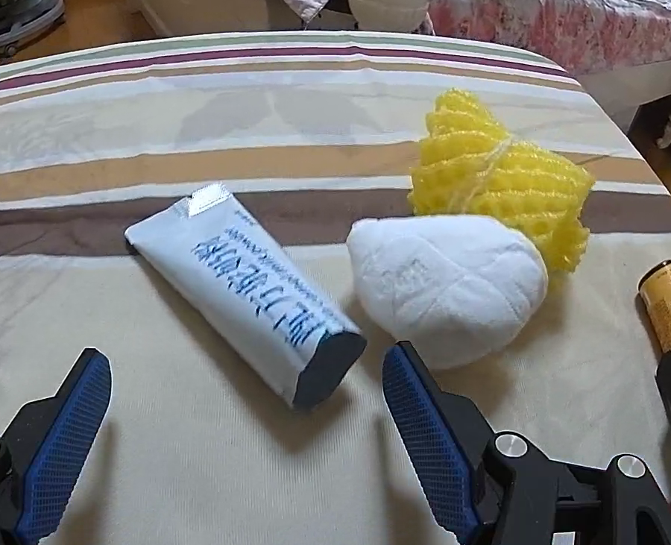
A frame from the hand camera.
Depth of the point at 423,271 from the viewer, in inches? Roughly 4.7 in from the viewpoint.
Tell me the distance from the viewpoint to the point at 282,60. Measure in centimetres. Depth: 25.7 cm.
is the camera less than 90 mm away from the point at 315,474 nope
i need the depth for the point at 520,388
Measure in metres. The camera is 0.142 m from the point at 520,388.
